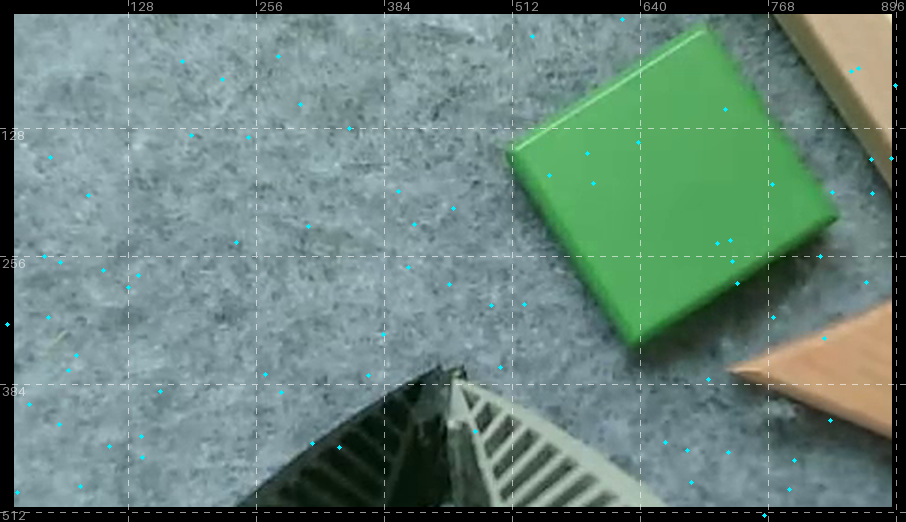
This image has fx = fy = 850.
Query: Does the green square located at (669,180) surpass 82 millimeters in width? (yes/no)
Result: No
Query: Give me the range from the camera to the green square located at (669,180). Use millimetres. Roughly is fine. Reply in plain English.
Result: Around 122 millimeters.
